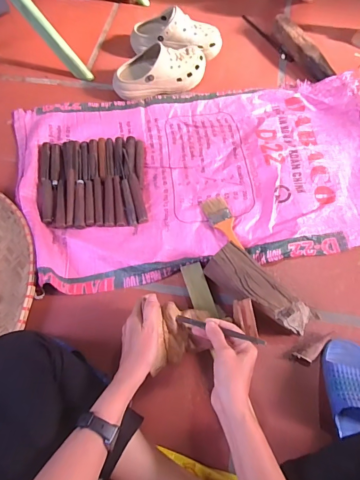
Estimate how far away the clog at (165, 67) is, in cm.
84.8
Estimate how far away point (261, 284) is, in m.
0.57
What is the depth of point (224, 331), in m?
0.52
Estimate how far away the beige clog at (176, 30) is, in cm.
89.4
